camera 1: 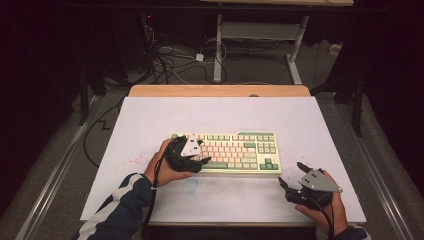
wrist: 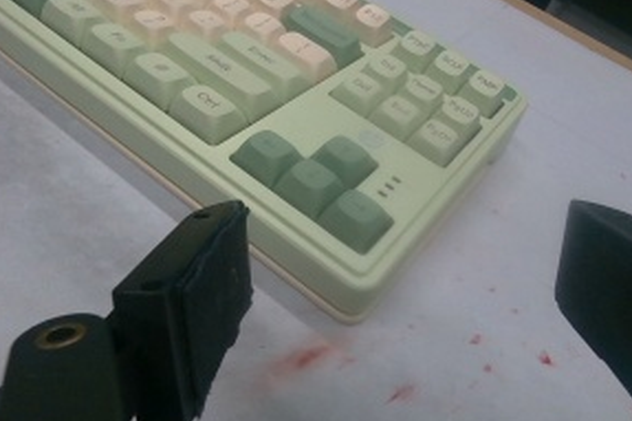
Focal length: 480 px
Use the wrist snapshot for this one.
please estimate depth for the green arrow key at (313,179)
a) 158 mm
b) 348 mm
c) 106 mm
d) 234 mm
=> a
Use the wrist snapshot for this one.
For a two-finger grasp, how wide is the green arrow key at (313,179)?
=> 17 mm
